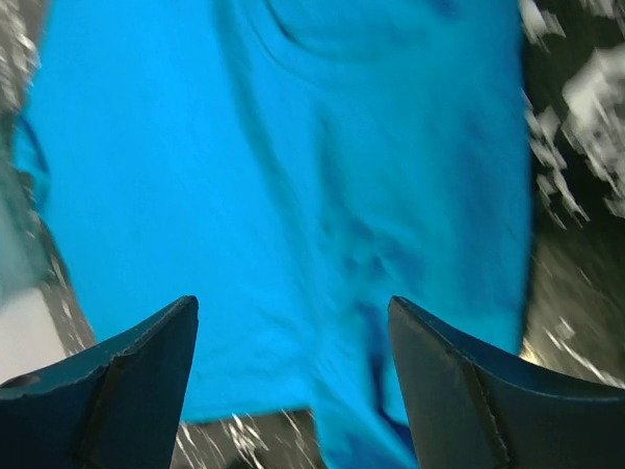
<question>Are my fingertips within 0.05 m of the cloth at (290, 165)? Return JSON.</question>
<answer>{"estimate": false}</answer>
